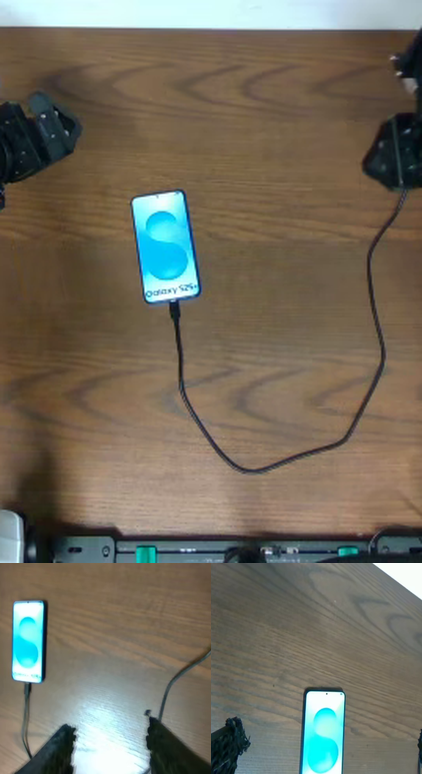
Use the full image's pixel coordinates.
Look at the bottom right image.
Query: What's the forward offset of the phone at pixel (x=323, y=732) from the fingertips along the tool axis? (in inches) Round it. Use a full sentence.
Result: In the pointing direction, the distance still to close between the jaws and the phone at pixel (x=323, y=732) is 6 inches.
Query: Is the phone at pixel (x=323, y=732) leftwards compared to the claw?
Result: yes
